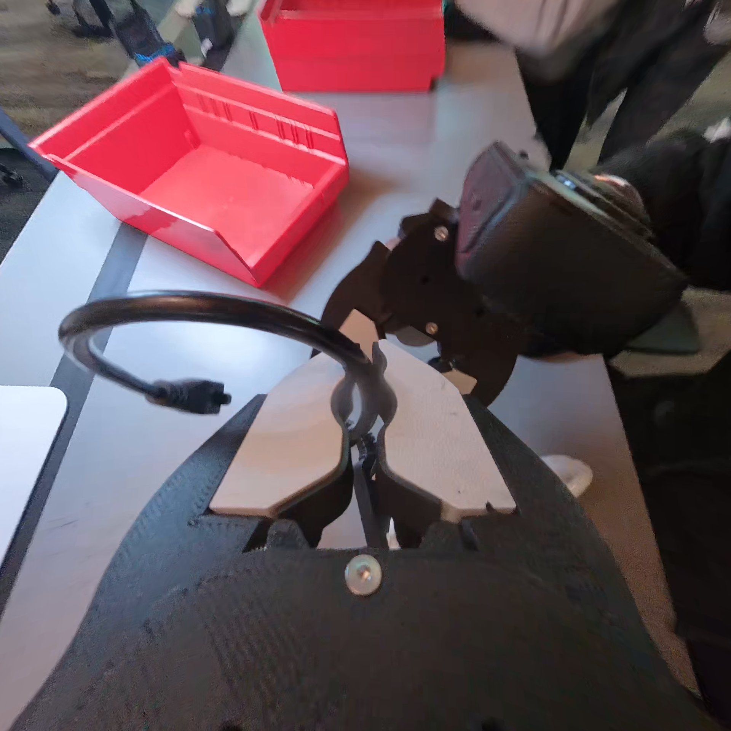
Prompt: Point (403,242) vs point (13,16): is the first one farther from the camera?
Response: no

Prompt: How far away from the viewer does point (31,685) sit?
Response: The camera is 24.3 cm from point (31,685).

Prompt: How far away does point (708,149) sit from the point where this was shot?
Response: Its depth is about 22.7 cm.

Prompt: Which sits closer to the camera, point (290,216) or point (635,537), in this frame?
Response: Point (635,537) is closest.

Prompt: Where along the depth axis is point (436,208), counting from the camera?
Response: About 13.4 cm.

Prompt: In the actual world, point (290,216) is how far from point (31,685)?
Response: Roughly 47.7 cm.

Prompt: From point (436,208), how far is point (708,149)?
Response: Straight line: 25.9 cm.

